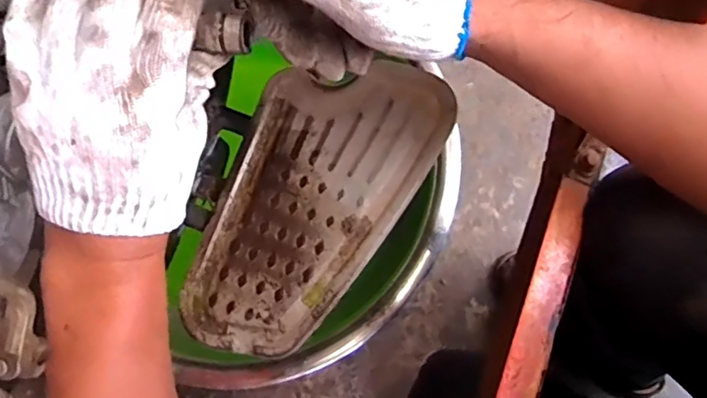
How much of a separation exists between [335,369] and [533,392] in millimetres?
463

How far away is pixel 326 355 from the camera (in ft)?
2.148

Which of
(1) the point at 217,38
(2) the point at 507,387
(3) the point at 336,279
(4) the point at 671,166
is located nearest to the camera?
(1) the point at 217,38

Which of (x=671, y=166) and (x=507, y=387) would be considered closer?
(x=671, y=166)

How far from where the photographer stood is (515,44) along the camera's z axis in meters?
0.287

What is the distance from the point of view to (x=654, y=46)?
288mm

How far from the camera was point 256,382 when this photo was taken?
2.126ft

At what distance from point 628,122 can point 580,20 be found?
6.7cm

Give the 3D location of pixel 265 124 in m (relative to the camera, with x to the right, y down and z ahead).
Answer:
(-0.087, -0.074, 0.550)

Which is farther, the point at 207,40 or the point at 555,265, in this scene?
the point at 555,265

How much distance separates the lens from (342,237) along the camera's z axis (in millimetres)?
517

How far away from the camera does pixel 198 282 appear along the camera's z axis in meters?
0.534

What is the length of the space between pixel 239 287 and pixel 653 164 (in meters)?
0.360

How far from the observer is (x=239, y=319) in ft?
1.707

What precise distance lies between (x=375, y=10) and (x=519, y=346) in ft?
0.834

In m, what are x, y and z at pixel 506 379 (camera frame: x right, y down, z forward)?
(0.106, 0.126, 0.386)

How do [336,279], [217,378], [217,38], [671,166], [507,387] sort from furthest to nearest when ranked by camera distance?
1. [217,378]
2. [336,279]
3. [507,387]
4. [671,166]
5. [217,38]

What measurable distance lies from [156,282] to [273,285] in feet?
0.707

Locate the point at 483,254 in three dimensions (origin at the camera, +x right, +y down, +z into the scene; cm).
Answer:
(19.8, 8.5, 84.3)

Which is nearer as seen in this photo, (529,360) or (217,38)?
(217,38)

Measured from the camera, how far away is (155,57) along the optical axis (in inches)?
10.48

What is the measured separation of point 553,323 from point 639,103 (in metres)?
0.174

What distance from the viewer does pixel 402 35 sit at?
27.5cm
